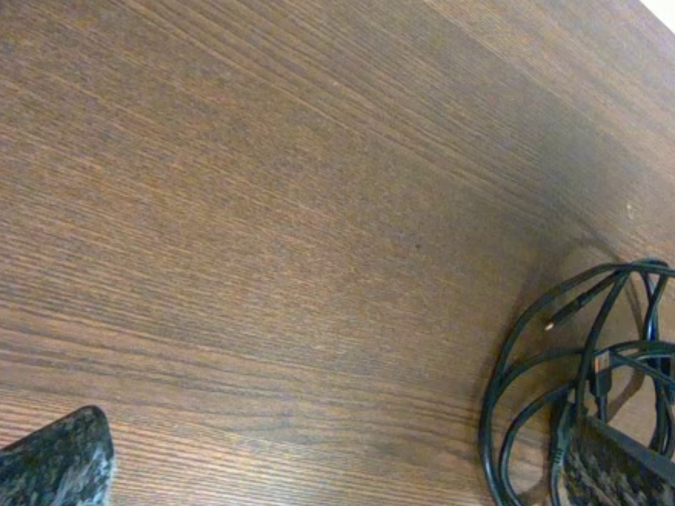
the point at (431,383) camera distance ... 292 mm
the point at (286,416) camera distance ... 249 mm
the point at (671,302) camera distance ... 420 mm
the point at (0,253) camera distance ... 200 mm
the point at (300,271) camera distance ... 261 mm
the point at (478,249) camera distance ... 321 mm
